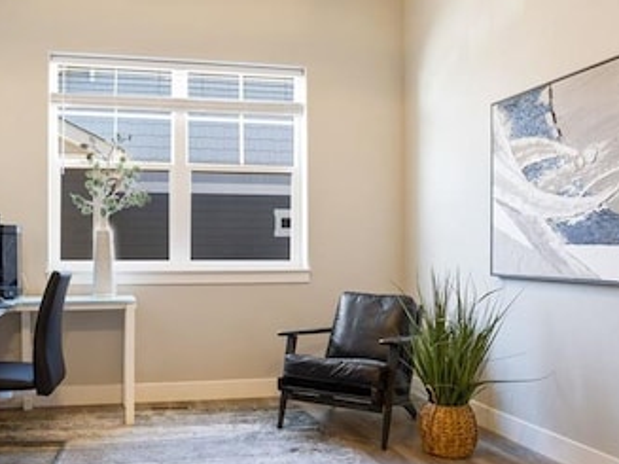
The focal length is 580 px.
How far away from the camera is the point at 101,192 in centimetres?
372

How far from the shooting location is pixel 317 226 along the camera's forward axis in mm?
4353

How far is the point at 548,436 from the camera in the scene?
10.4 ft

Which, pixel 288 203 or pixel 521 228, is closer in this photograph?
pixel 521 228

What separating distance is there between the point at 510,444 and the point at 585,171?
152 cm

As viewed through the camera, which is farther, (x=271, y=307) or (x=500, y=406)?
(x=271, y=307)

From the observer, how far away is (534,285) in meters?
3.29

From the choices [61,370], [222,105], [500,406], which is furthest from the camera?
[222,105]

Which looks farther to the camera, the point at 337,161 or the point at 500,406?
the point at 337,161

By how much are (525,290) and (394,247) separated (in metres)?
1.35

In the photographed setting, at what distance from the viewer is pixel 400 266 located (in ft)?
15.0

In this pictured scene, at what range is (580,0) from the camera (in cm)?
302

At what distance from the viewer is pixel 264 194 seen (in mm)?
4360

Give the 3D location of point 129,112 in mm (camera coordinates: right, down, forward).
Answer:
(-1302, -857, 4025)

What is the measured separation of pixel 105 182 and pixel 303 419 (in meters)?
2.03

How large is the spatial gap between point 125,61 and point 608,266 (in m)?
3.18

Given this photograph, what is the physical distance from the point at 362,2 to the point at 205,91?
1.37m

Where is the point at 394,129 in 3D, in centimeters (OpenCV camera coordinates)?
(62, -78, 459)

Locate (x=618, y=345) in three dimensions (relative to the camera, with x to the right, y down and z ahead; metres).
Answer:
(1.35, 0.51, 2.81)

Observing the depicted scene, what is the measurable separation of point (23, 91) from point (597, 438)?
386cm

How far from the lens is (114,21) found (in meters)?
3.88

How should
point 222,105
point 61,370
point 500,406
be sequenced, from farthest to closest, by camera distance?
point 222,105, point 500,406, point 61,370

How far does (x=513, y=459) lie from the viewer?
3.10 metres
